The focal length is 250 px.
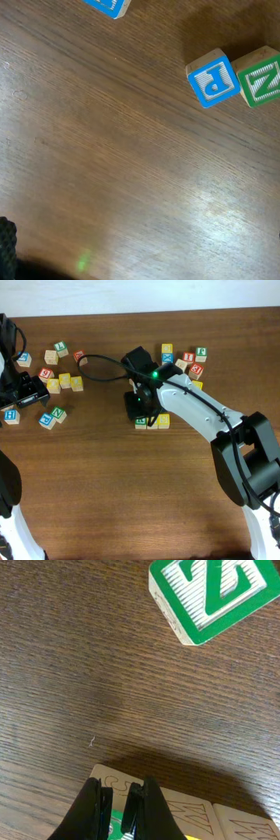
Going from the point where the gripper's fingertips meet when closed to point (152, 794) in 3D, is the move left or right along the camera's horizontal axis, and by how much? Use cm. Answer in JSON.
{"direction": "right", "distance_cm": 1.7}

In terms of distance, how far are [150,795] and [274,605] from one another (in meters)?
0.091

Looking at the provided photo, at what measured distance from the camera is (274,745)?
122 mm

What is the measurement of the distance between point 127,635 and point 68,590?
3.4 cm

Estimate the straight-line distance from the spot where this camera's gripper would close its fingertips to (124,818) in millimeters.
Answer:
13

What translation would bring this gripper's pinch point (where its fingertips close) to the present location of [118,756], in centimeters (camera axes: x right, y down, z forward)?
(0.3, -0.6, 3.3)

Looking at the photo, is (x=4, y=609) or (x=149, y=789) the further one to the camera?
(x=4, y=609)

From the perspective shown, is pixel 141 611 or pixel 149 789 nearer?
pixel 149 789

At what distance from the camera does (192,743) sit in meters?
0.124

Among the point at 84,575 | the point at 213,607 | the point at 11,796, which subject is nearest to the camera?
the point at 213,607

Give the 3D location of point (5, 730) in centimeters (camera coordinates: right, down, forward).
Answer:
(-7.2, 1.6, 12.6)

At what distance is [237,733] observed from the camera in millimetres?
122

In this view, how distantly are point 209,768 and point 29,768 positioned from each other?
0.304 feet

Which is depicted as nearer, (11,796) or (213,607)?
(213,607)

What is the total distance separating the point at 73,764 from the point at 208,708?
0.072m

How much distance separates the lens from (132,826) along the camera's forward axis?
95mm

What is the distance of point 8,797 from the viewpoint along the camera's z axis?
135mm

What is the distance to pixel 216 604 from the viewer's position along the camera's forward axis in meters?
0.082

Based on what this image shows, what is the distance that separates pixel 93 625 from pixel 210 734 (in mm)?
74

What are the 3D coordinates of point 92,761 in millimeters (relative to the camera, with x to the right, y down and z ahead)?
(-24, 31, 128)

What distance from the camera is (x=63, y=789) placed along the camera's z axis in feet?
0.433

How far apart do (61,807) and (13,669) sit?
79mm

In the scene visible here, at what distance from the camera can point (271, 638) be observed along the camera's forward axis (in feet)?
0.370

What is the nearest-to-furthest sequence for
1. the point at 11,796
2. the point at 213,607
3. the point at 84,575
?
1. the point at 213,607
2. the point at 84,575
3. the point at 11,796

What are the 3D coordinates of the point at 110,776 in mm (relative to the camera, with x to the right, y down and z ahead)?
(-15, 37, 120)

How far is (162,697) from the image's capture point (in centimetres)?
12.0

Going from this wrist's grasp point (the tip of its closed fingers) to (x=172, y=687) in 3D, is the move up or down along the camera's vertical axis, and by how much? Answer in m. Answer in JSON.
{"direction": "up", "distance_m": 0.041}
